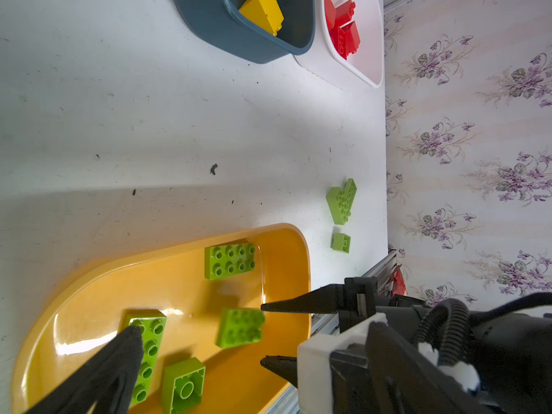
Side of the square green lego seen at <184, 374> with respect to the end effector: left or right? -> Left.
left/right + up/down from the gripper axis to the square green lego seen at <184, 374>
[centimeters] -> 6.5 centimeters to the left, 13.2 centimeters down.
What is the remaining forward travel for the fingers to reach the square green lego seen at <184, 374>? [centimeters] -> 5.8 centimeters.
